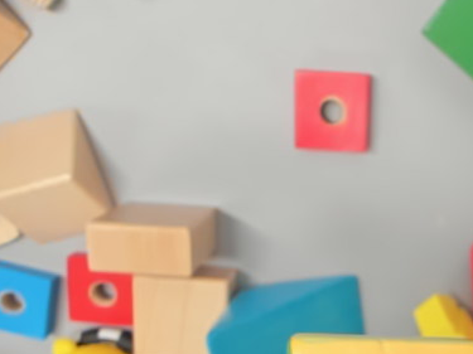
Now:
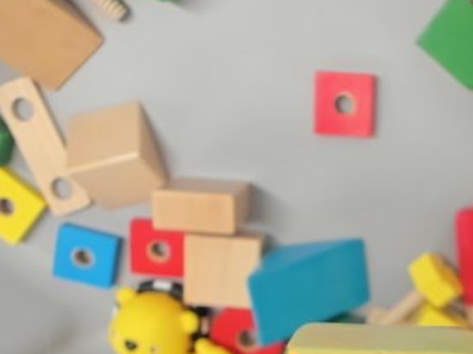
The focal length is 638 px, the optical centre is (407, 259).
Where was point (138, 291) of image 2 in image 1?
[78, 343]
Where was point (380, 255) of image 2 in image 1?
[378, 295]
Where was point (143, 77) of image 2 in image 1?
[80, 79]
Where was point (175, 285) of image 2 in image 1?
[125, 335]
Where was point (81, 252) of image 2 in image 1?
[9, 295]
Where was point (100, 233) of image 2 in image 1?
[32, 272]
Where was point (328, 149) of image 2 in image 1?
[313, 167]
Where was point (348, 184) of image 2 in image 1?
[338, 210]
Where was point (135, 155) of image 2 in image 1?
[67, 178]
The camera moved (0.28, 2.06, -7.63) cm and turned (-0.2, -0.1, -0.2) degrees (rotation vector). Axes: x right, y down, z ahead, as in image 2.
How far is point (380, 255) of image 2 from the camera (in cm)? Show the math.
Match in image 1: (378, 295)
Lens distortion: small
Without the rotation = (378, 295) rotated by (0.2, 0.1, 0.2) degrees = (379, 293)
Shift in y = 293 − 255 = 38 px
Pixels from centre = 293 − 259 = 34 px
Depth = (focal length × move down − pixels from centre × move ahead) ÷ shift = (638 × 2.06 − 34 × (-7.63)) ÷ 38 = (1314.28 − (-259.42)) ÷ 38 = 1573.7 ÷ 38 = 41.4 cm
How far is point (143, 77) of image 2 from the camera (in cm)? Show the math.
Match in image 1: (80, 79)
Lens distortion: small
Without the rotation = (80, 79) rotated by (0.2, 0.1, 0.2) degrees = (82, 76)
Shift in x = 82 − 143 = -61 px
Pixels from centre = 82 − 407 = -325 px
Depth = (focal length × move right − pixels from centre × move ahead) ÷ shift = (638 × 0.28 − (-325) × (-7.63)) ÷ (-61) = (178.64 − 2479.75) ÷ (-61) = -2301.11 ÷ (-61) = 37.7 cm
